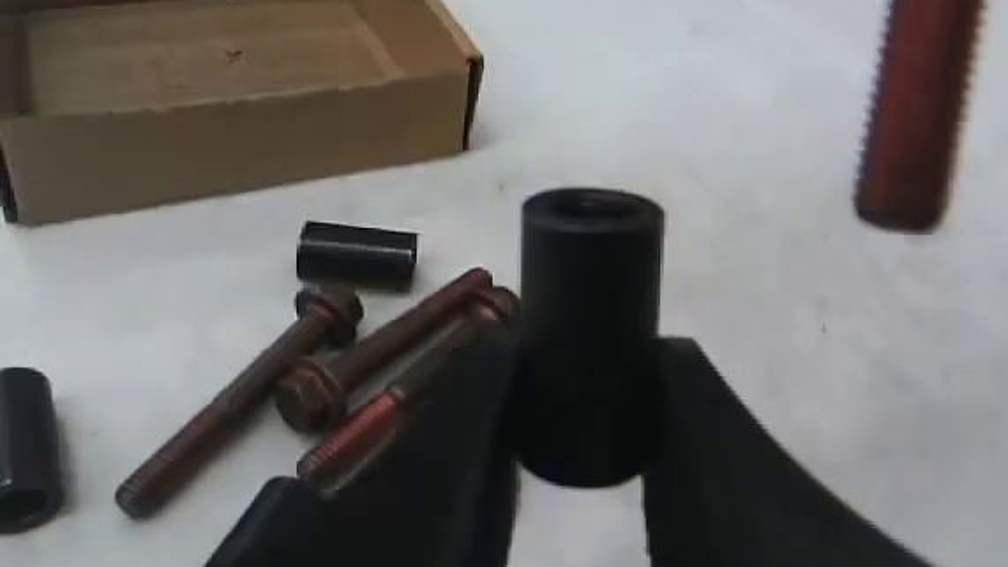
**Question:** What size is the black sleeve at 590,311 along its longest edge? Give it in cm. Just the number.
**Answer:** 3.7

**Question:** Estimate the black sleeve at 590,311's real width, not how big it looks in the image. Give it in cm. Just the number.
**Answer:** 1.6

